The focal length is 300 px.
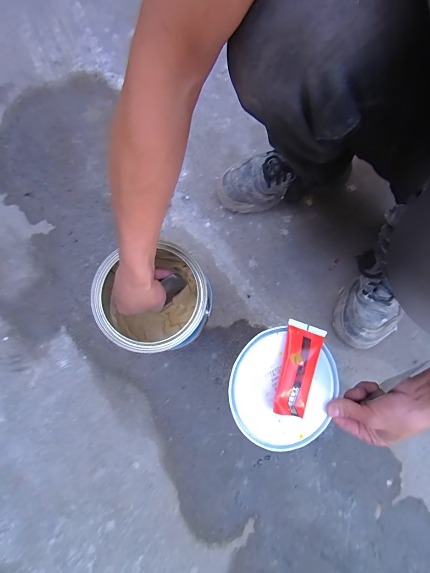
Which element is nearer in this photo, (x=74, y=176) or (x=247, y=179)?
(x=247, y=179)

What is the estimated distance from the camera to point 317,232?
60.4 cm

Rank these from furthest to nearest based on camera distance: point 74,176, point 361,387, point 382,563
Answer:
point 74,176 > point 382,563 > point 361,387

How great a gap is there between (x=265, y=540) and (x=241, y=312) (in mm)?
376

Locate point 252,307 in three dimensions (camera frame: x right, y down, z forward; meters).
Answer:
(0.072, 0.041, 0.570)

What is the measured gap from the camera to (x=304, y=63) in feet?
0.683

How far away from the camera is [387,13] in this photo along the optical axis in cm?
19.8

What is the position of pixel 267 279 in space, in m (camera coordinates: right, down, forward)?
(0.103, -0.014, 0.584)

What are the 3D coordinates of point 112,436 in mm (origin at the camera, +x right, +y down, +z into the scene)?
(-176, 257, 514)

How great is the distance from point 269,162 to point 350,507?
610 mm

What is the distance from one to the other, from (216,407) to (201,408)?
2.8cm

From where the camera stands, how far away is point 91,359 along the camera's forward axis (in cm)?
54.5

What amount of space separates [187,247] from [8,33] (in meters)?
0.669

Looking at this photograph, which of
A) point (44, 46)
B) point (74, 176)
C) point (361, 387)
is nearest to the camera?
point (361, 387)

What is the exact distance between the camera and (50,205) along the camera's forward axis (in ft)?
1.984

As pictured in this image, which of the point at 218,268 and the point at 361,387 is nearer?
the point at 361,387

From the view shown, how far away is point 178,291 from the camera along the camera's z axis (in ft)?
1.759

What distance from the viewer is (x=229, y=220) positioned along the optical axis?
0.602 metres

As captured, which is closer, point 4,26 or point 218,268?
point 218,268

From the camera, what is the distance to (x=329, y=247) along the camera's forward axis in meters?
0.597

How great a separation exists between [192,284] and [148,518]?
0.394 meters

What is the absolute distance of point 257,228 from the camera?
601mm

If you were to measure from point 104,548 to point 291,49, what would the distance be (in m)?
0.684
